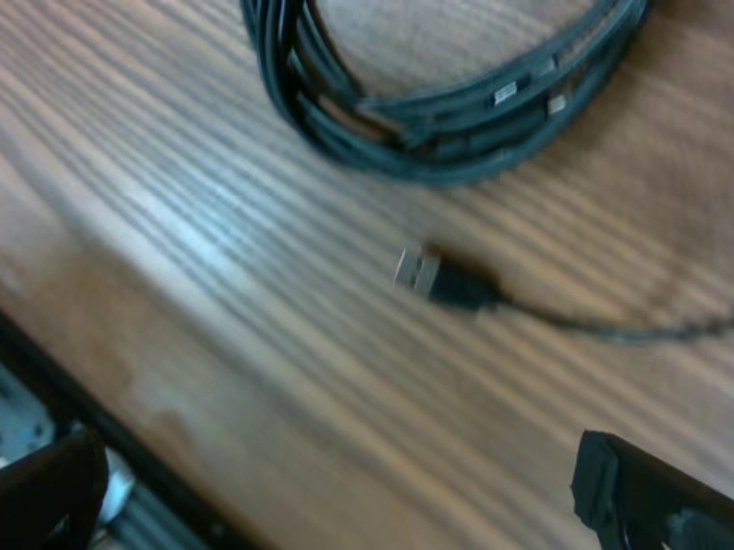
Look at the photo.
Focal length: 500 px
Weighing point (402, 200) against point (311, 523) for camera distance, the nearer is point (402, 200).
The range from the camera to point (321, 187) is 7.2 in.
The distance from the camera to point (503, 226) comes out to 6.2 in.
